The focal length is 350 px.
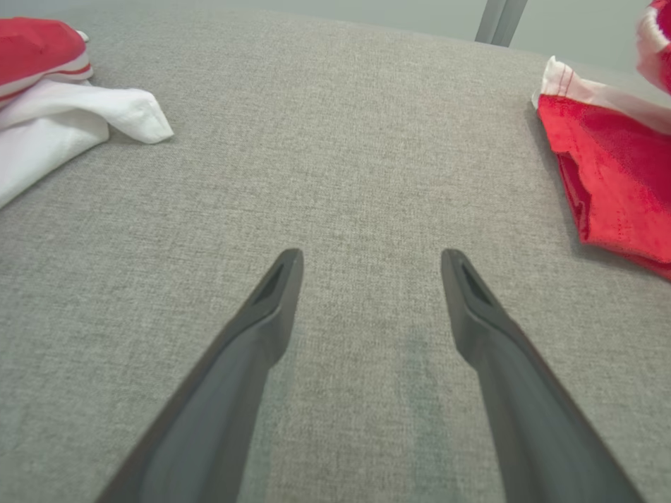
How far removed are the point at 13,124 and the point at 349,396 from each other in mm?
197

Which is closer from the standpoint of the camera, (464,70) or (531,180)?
(531,180)

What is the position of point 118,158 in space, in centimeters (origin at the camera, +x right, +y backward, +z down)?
(-10.8, -17.6, -4.7)

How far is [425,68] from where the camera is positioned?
25.5cm

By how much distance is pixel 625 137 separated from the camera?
0.605 feet

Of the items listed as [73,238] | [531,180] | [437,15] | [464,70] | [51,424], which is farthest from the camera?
[437,15]

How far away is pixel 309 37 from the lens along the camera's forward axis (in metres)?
0.280

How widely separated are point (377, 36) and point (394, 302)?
0.866 ft

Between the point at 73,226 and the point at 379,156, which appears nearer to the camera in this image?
the point at 73,226

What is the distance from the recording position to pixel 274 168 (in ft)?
0.575

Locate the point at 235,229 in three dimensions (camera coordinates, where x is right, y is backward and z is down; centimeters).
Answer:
(-4.3, -15.3, -1.0)

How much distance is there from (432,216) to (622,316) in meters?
0.091

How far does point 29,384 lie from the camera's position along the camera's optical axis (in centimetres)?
11.7

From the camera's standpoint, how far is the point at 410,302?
0.447 feet

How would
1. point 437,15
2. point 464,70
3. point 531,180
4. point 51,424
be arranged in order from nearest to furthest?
point 51,424, point 531,180, point 464,70, point 437,15

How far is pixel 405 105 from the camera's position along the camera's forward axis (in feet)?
0.710

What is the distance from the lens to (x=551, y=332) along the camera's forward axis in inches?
5.15

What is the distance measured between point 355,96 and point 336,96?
12 millimetres

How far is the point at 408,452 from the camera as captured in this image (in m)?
0.110

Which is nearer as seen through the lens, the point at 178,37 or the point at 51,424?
the point at 51,424

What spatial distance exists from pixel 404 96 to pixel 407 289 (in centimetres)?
14.7

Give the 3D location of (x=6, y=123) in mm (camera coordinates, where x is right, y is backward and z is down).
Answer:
(-155, -163, -60)
